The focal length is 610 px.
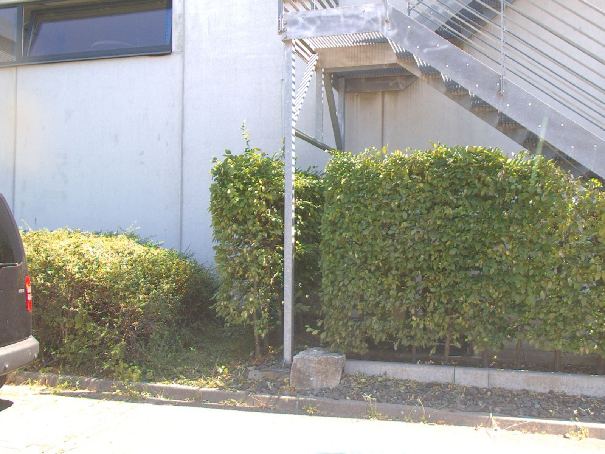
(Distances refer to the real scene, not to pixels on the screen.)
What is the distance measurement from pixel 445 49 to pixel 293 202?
1912 mm

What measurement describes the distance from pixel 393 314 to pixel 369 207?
0.96 meters

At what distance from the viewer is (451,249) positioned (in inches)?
206

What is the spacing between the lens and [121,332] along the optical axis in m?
6.01

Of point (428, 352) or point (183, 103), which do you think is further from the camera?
point (183, 103)

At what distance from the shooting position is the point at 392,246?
5.40 metres

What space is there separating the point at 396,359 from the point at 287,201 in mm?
1832

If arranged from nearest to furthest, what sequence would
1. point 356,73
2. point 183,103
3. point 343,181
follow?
point 343,181 < point 356,73 < point 183,103

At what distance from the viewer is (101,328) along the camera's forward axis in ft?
19.9

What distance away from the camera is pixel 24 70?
9525 mm

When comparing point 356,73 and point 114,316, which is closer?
point 114,316

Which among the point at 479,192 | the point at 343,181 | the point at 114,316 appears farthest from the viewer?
the point at 114,316

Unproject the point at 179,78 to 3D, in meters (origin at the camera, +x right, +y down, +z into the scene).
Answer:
(-1.73, -1.99, 8.69)

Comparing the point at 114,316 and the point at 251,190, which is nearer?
the point at 251,190

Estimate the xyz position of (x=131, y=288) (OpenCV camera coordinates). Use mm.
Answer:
(-1689, 573, 6113)

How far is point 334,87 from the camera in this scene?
716 cm

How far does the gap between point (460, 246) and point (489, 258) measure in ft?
0.86

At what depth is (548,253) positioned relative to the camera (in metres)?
4.99

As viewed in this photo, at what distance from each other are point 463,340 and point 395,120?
332cm

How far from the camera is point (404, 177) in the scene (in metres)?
5.39

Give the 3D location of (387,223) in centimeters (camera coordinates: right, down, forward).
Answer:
(77, -3, 550)

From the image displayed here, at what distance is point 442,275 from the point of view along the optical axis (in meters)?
5.33

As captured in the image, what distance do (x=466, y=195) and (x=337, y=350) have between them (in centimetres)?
177
